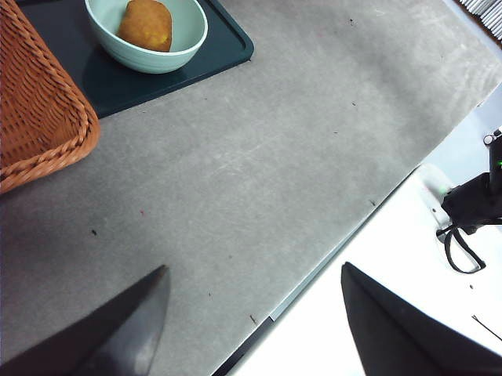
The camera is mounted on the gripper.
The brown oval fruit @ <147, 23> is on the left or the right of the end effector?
Left
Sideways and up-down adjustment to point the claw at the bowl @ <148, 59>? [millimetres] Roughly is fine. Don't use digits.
One hundred seven millimetres left, sixty-seven millimetres up
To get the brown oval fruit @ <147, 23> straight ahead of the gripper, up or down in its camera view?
Up
